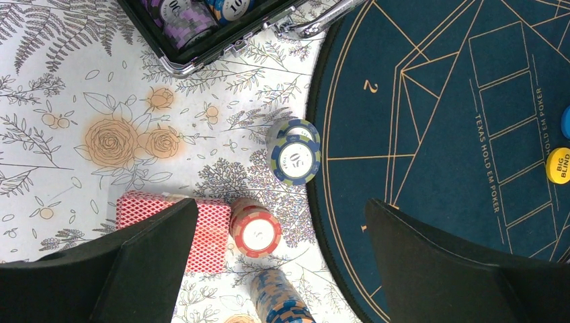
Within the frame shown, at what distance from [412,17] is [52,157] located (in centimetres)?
37.2

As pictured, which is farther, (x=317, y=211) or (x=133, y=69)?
(x=317, y=211)

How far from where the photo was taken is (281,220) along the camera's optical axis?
0.30 m

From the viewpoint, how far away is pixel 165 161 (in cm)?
26.0

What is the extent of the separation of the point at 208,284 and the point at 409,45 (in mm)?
326

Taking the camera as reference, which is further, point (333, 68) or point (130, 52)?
point (333, 68)

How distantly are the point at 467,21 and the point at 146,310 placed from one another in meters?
0.41

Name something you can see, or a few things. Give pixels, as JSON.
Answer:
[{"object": "red-backed card deck", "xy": [201, 222]}]

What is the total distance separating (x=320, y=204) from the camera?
301 mm

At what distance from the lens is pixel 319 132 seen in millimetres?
294

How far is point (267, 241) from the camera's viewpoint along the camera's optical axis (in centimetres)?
24.5

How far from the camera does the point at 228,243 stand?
28.2 centimetres

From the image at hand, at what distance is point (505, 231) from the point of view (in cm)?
38.3

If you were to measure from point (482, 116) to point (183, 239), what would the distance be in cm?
37.8

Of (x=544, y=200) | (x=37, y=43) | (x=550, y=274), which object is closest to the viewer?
(x=550, y=274)

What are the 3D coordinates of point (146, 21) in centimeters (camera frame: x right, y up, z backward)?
(-10.7, 10.9, -21.8)

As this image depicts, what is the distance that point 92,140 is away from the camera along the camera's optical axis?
24.2cm

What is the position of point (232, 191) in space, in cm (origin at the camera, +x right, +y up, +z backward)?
(-5.2, -2.6, -27.9)
